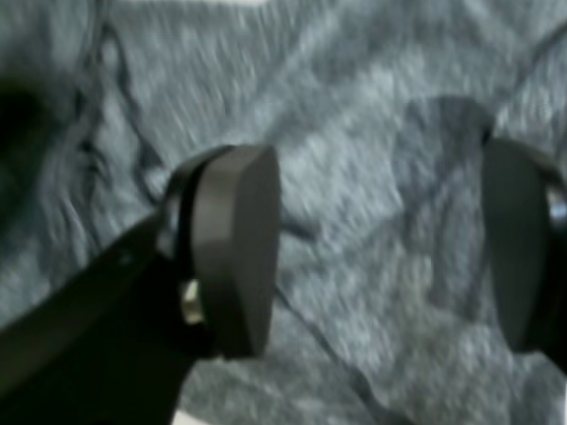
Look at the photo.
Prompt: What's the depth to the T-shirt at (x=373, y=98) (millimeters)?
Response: That's 189 mm.

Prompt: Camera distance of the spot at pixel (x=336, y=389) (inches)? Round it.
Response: Looks like 8 in.

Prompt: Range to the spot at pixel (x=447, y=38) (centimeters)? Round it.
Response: Its depth is about 17 cm.

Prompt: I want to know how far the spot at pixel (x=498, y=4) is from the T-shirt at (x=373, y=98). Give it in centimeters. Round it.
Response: Around 6 cm, point to point.

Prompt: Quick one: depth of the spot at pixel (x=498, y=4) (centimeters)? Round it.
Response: Estimated at 16 cm.

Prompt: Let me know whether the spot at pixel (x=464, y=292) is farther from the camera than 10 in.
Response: No.

